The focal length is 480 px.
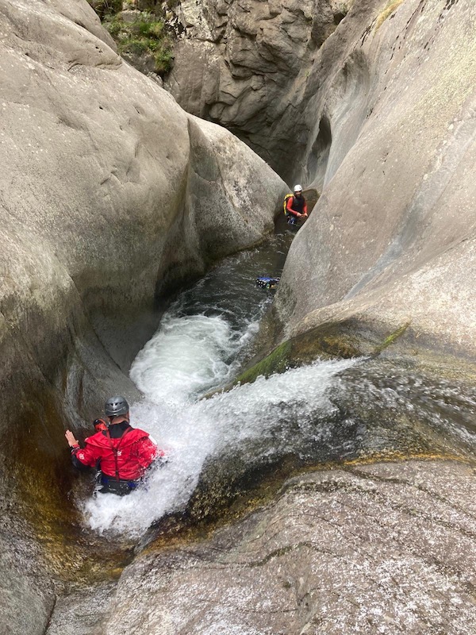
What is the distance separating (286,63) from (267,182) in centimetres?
796

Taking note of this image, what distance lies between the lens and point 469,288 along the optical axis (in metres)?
4.99

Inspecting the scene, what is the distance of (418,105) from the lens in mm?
6941

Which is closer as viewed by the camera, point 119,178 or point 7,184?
point 7,184

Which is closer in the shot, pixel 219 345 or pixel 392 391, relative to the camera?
pixel 392 391

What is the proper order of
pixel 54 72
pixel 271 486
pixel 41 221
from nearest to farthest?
pixel 271 486 < pixel 41 221 < pixel 54 72

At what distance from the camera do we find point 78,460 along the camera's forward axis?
4.79m

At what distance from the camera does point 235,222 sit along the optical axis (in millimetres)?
11805

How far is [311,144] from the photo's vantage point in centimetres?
1820

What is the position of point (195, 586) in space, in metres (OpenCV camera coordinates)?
(-0.27, 1.74, 3.12)

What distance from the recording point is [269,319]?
892cm

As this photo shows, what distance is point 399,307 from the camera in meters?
5.25

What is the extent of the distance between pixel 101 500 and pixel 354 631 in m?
2.96

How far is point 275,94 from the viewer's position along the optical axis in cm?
1958

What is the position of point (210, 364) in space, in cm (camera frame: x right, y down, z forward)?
(-46, 79, 805)

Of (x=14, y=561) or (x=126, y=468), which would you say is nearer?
(x=14, y=561)

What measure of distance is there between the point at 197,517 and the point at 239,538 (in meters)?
0.50

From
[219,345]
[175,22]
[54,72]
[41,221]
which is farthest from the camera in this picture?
[175,22]

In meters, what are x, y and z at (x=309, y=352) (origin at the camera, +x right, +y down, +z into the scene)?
(0.78, 0.39, 5.31)

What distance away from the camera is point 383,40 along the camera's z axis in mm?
10234

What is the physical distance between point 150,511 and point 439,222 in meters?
4.63

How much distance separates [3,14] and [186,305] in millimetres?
5539

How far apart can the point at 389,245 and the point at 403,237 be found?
24 centimetres
